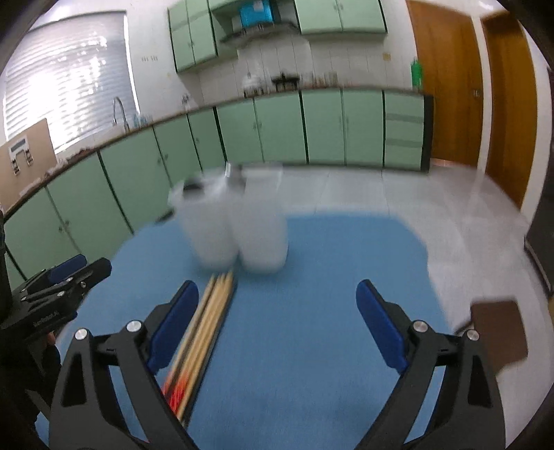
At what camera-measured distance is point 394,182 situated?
1.54m

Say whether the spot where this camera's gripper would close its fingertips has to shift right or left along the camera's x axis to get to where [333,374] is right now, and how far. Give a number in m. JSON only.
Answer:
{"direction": "right", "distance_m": 0.050}

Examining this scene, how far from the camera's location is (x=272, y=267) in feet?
0.94

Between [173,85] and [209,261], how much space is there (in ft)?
8.49

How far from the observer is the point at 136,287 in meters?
0.28

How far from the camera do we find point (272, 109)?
1.77m

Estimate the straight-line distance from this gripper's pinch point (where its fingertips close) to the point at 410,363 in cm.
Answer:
9.1

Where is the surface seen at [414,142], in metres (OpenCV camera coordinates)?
(1.198, -0.734, 1.470)

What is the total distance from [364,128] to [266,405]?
192.7 cm

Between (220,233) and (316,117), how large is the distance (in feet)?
5.81

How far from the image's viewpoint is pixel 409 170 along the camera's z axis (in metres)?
1.64

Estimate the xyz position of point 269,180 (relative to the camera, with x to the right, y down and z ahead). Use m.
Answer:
(-0.009, -0.049, 0.224)

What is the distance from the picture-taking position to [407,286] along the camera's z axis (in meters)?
0.22

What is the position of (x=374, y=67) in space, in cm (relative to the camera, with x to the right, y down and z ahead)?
(100.4, -165.2, 157.7)

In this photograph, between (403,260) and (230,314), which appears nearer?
(230,314)

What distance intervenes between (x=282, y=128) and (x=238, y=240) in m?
1.85

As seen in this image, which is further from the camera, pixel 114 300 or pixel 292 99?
pixel 292 99

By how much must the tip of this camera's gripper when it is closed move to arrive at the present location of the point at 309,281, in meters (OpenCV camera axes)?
(0.038, 0.032, 0.130)

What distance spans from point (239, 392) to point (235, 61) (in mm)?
2876

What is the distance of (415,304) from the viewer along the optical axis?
19.8 centimetres

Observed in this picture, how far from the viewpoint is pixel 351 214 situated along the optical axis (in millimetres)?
368

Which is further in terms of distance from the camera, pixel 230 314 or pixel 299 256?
pixel 299 256

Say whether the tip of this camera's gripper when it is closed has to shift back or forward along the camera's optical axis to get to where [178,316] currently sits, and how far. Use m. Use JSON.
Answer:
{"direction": "back", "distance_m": 0.047}

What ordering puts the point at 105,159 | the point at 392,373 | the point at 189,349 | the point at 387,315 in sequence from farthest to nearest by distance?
the point at 105,159
the point at 189,349
the point at 392,373
the point at 387,315

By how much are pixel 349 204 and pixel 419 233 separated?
20.37 inches

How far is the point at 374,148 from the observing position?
5.466ft

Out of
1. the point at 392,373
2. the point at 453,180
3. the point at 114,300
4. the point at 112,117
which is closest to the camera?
the point at 392,373
